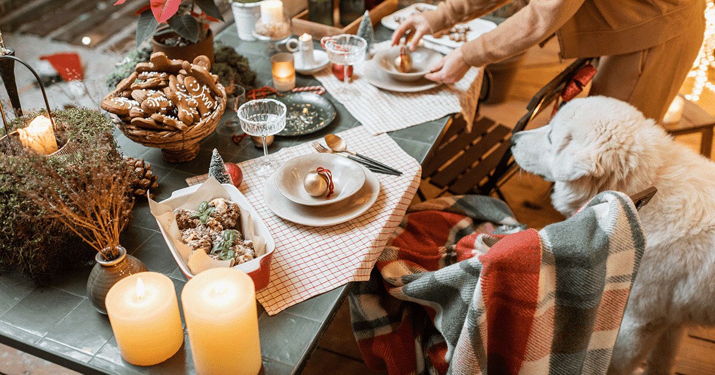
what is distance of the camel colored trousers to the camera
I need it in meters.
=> 2.04 metres.
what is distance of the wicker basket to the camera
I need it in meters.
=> 1.54 metres.
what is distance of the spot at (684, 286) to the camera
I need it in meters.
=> 1.53 metres.
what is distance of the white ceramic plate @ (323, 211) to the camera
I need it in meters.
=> 1.50 metres.
